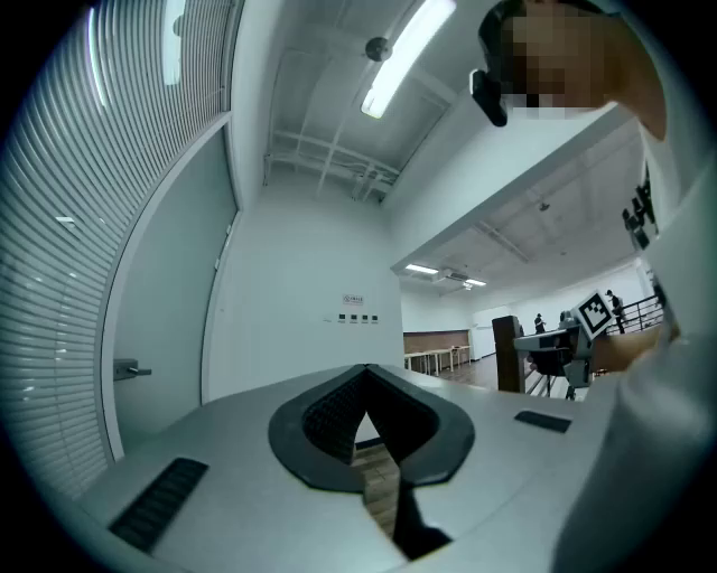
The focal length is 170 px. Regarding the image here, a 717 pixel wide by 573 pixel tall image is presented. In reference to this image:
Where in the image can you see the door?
(168, 326)

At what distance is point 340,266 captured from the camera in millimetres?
1912

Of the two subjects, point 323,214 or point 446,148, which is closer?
point 446,148

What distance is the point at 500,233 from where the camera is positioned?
9.941 feet

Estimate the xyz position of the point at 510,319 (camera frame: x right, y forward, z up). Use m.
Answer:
(0.915, 0.818, -0.207)

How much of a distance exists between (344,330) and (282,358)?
0.656 meters

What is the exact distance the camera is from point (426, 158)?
172.8cm

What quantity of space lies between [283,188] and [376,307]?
1.943 m

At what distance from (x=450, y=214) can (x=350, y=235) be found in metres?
1.210

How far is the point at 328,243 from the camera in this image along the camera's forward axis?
1.946 metres

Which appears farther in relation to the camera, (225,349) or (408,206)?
(408,206)

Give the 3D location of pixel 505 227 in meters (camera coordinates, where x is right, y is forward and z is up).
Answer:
(3.124, 2.847, 1.244)

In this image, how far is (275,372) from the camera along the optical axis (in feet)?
4.315

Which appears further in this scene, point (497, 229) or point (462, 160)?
point (497, 229)

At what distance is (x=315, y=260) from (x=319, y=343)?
88.0cm

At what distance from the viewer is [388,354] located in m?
1.815

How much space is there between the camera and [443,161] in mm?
1479

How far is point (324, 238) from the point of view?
1.943 meters
